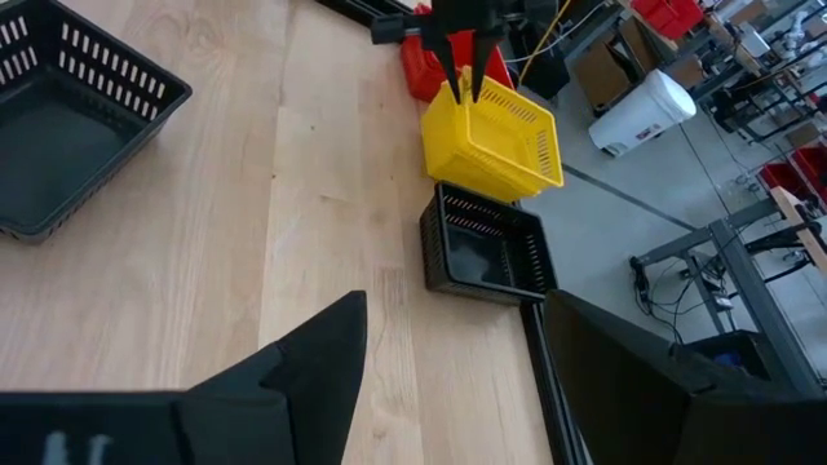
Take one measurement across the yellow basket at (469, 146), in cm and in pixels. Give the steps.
True span ≈ 18.8 cm
Opposite edges: (426, 110), (562, 178)
Span in the image = √((562 − 426)² + (178 − 110)²) = 152 px
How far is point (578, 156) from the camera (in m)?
2.863
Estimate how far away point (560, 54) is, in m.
2.929
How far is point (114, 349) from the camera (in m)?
0.256
